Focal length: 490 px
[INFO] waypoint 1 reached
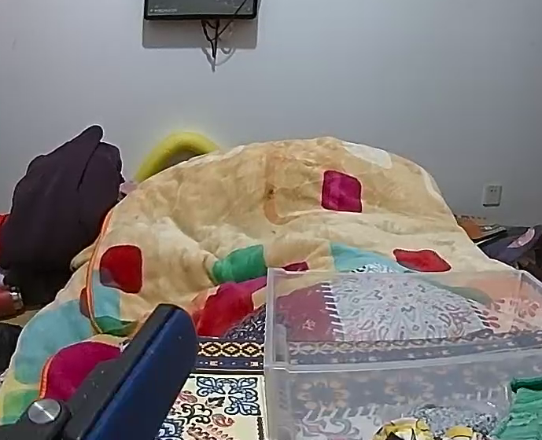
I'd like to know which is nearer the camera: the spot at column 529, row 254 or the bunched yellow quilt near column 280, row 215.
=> the bunched yellow quilt near column 280, row 215
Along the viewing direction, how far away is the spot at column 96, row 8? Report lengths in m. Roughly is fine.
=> 1.5 meters
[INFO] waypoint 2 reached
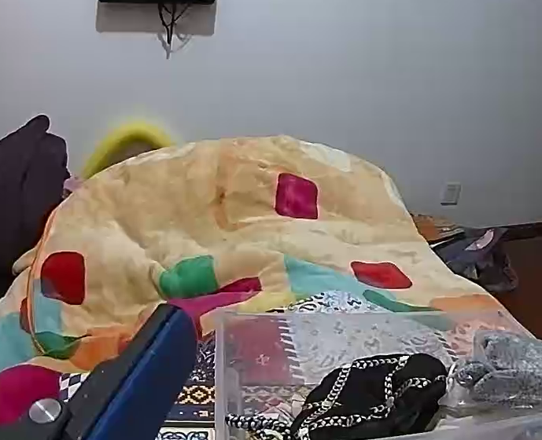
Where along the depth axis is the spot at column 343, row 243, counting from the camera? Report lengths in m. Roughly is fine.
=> 0.8 meters
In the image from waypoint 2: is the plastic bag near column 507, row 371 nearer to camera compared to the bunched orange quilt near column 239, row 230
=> yes
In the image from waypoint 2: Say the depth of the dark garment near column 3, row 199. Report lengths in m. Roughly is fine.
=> 0.8 meters
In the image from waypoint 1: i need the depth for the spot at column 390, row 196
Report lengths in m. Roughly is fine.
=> 1.0 meters
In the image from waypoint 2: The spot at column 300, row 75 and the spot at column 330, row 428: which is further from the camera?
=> the spot at column 300, row 75
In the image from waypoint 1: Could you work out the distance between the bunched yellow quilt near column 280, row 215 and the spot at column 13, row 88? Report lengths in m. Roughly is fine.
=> 1.3 meters
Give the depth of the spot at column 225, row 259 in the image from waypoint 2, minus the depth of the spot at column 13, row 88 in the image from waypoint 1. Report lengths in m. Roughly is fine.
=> -0.8 meters
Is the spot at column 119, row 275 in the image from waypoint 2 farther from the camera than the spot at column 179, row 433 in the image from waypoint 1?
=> yes
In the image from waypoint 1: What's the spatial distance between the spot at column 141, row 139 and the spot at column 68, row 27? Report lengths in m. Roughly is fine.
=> 0.5 meters
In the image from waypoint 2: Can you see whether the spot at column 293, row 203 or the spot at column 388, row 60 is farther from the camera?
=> the spot at column 388, row 60
